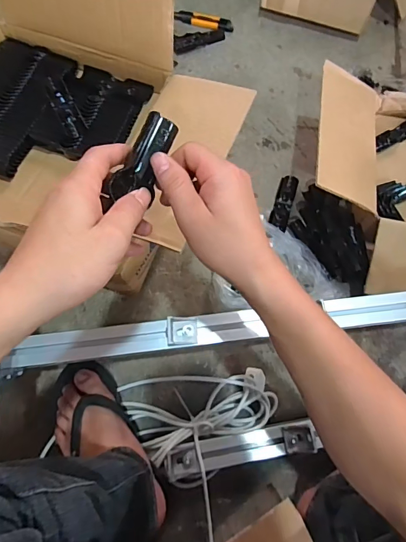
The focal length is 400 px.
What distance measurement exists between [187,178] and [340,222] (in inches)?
20.19

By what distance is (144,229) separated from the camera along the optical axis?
0.351 m

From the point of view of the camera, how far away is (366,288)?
689mm

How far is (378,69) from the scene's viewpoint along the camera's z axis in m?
0.907

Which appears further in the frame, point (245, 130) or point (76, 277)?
point (245, 130)

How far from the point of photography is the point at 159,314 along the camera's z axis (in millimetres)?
753

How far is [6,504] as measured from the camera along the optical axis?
0.985 ft

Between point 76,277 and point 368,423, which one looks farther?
point 368,423

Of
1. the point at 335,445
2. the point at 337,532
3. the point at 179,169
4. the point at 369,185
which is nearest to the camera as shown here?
the point at 179,169

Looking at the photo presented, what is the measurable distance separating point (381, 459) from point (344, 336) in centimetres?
9.1

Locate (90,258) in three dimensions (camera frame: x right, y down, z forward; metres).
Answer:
(-0.071, -0.009, 0.261)

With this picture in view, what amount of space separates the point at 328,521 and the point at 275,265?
417 mm

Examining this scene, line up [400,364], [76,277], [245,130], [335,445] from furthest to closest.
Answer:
[245,130] > [400,364] > [335,445] > [76,277]

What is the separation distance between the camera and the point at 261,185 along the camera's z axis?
0.824 metres

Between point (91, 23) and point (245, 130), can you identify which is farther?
point (245, 130)

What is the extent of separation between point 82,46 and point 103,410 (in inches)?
22.18

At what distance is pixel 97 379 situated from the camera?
25.66 inches

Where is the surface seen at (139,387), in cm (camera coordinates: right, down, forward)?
(-10.6, 19.1, 72.6)

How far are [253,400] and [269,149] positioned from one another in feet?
1.651

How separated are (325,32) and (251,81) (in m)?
0.258

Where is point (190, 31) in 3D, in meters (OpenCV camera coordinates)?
(-0.033, -0.592, 0.915)

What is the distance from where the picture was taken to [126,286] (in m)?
0.701

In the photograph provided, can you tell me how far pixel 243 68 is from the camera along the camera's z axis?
2.959 feet
